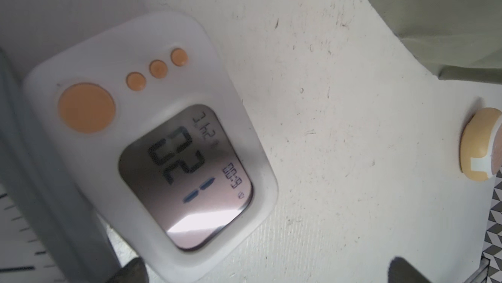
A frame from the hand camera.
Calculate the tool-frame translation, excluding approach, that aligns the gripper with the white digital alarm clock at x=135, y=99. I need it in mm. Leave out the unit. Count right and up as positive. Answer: (-42, 49)
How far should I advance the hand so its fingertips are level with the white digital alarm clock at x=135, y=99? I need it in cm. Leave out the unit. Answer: 2.5
